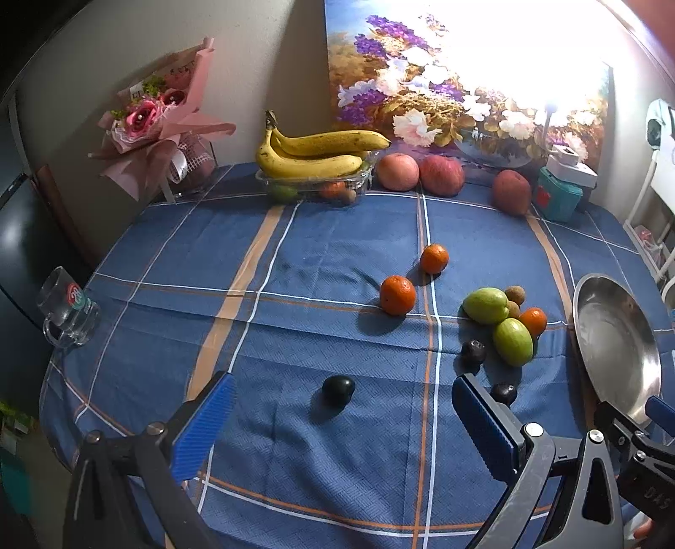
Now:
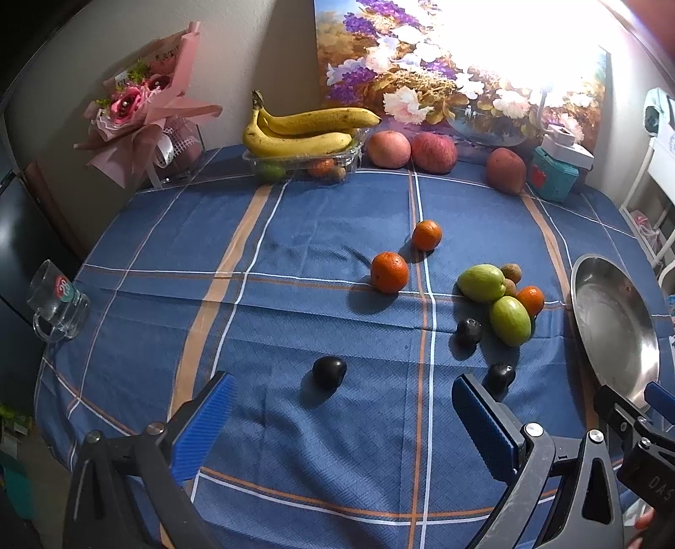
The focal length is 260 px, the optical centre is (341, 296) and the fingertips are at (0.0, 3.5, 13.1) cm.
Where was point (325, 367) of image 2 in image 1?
[334, 385]
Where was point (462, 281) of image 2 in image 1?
[467, 303]
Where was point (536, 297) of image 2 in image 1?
[539, 318]
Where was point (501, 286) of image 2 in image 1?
[505, 309]
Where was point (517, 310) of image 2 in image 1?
[519, 332]
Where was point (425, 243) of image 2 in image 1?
[432, 266]
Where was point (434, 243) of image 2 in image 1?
[441, 266]
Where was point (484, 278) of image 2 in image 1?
[489, 301]
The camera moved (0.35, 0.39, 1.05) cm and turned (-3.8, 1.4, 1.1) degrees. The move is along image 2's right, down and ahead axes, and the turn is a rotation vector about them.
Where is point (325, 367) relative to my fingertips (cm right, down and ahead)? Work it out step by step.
In image 1: (334, 385)
Lens distortion: small
With the camera's turn undone = (334, 385) rotated by (3.8, -1.4, -1.1) degrees = (329, 366)
Shift in x = 329 − 325 = 4 px, too small to triangulate
Depth by eye ≈ 20.6 cm
Right of the camera ≈ -1.3 cm
Down from the camera ≈ 5.8 cm
Offset = (right, down, depth) − fingertips = (-1.3, 5.8, 20.6) − (0.0, 3.5, 13.1) = (-1.3, 2.3, 7.5) cm
Between the fingers? no
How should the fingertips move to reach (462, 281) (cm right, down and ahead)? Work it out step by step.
In image 1: (467, 303)
Lens distortion: small
With the camera's turn undone = (467, 303) rotated by (3.8, -1.4, -1.1) degrees = (459, 283)
Shift in x = 459 − 462 = -3 px, too small to triangulate
Depth by eye ≈ 25.0 cm
Right of the camera ≈ 12.5 cm
Down from the camera ≈ -1.6 cm
Offset = (right, down, depth) − fingertips = (12.5, -1.6, 25.0) − (0.0, 3.5, 13.1) = (12.5, -5.1, 11.9) cm
Between the fingers? no
